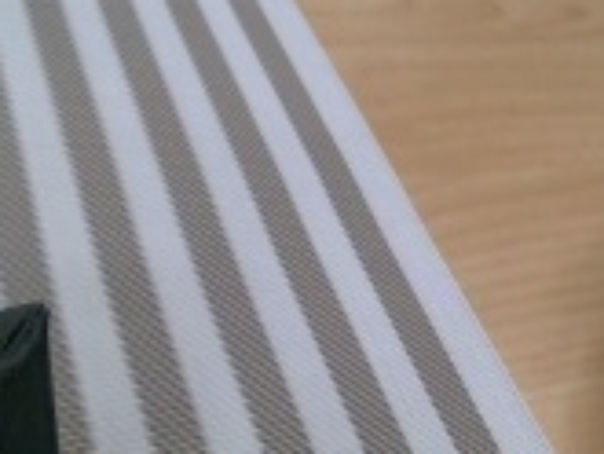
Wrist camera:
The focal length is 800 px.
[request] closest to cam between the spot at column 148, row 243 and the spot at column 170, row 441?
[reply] The spot at column 170, row 441
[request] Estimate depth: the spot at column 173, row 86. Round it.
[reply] Around 24 cm
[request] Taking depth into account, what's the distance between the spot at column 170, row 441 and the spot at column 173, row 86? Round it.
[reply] Around 12 cm
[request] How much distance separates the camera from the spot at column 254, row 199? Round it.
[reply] Around 22 cm
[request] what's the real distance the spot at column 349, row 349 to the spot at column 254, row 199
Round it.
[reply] Around 5 cm
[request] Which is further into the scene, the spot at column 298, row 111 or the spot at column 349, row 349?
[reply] The spot at column 298, row 111
